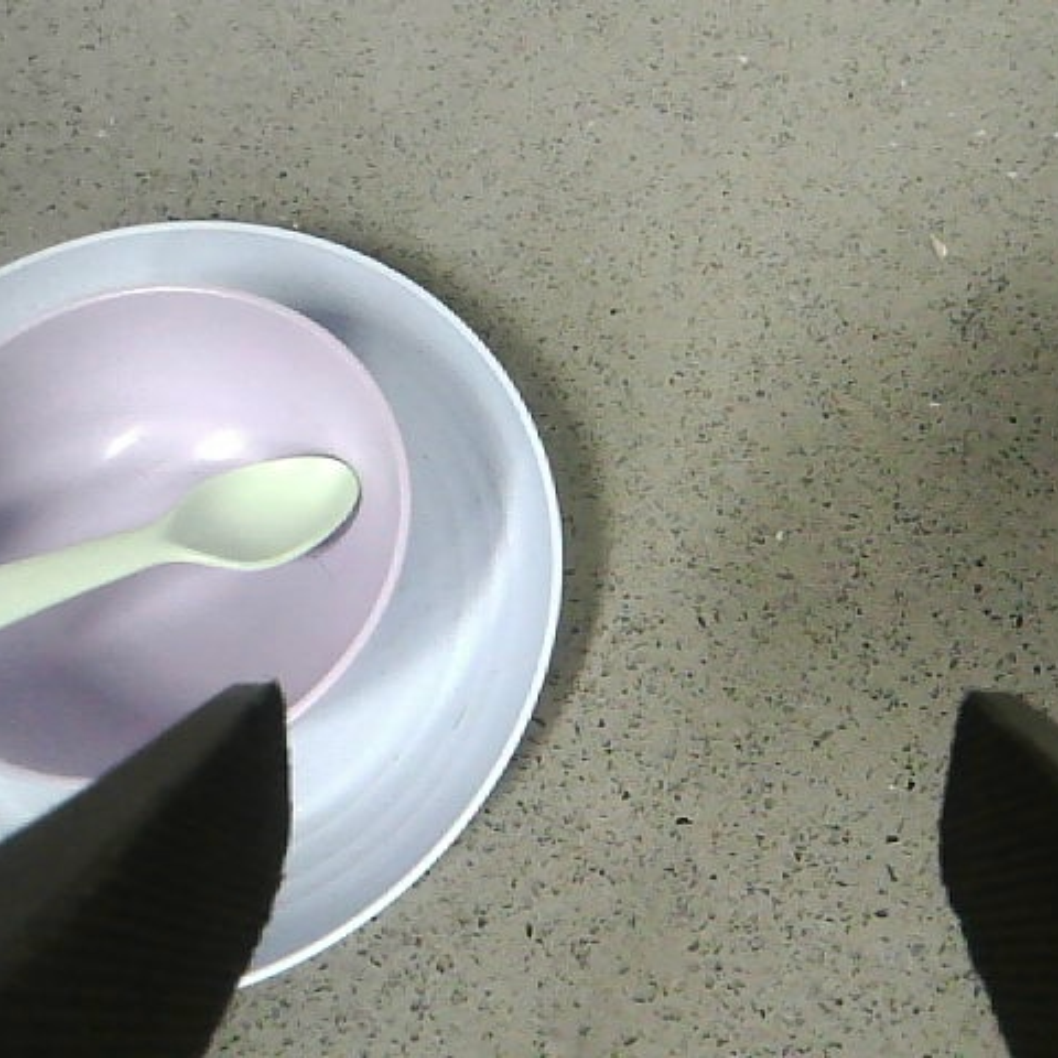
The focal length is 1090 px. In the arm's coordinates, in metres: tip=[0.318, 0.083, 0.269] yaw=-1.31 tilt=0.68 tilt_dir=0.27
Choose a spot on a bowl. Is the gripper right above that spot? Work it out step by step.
Bowl: at (62, 439)
Where the gripper would land: (617, 814)
Offset right in the picture ≈ -0.168 m
Offset up in the picture ≈ 0.106 m
Picture right, in the arm's axes = (cos(yaw), sin(yaw)) = (cos(-1.31), sin(-1.31)) = (0.258, -0.966)
Picture up, in the arm's axes = (-sin(yaw), cos(yaw)) = (0.966, 0.258)
Move = offset right * picture right + offset up * picture up = -0.168 * (0.258, -0.966) + 0.106 * (0.966, 0.258) = (0.059, 0.190) m
New position = tip + move = (0.318, 0.083) + (0.059, 0.190) = (0.377, 0.273) m
Length of the move = sqrt(0.059^2 + 0.190^2) = 0.199 m
Lined up (within 0.02 m)? 0.199 >= 0.02, so no
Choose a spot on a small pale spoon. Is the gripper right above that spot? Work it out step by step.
Small pale spoon: at (254, 516)
Where the gripper would land: (617, 814)
Offset right in the picture ≈ -0.107 m
Offset up in the picture ≈ 0.081 m
Picture right, in the arm's axes = (cos(yaw), sin(yaw)) = (cos(-1.31), sin(-1.31)) = (0.258, -0.966)
Picture up, in the arm's axes = (-sin(yaw), cos(yaw)) = (0.966, 0.258)
Move = offset right * picture right + offset up * picture up = -0.107 * (0.258, -0.966) + 0.081 * (0.966, 0.258) = (0.051, 0.124) m
New position = tip + move = (0.318, 0.083) + (0.051, 0.124) = (0.369, 0.207) m
Length of the move = sqrt(0.051^2 + 0.124^2) = 0.134 m
Lined up (within 0.02 m)? 0.134 >= 0.02, so no
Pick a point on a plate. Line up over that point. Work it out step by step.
Plate: at (404, 748)
Where the gripper would land: (617, 814)
Offset right in the picture ≈ -0.061 m
Offset up in the picture ≈ 0.017 m
Picture right, in the arm's axes = (cos(yaw), sin(yaw)) = (cos(-1.31), sin(-1.31)) = (0.258, -0.966)
Picture up, in the arm's axes = (-sin(yaw), cos(yaw)) = (0.966, 0.258)
Move = offset right * picture right + offset up * picture up = -0.061 * (0.258, -0.966) + 0.017 * (0.966, 0.258) = (0.001, 0.063) m
New position = tip + move = (0.318, 0.083) + (0.001, 0.063) = (0.319, 0.146) m
Length of the move = sqrt(0.001^2 + 0.063^2) = 0.063 m
Lined up already (within 0.02 m)? 0.063 >= 0.02, so no
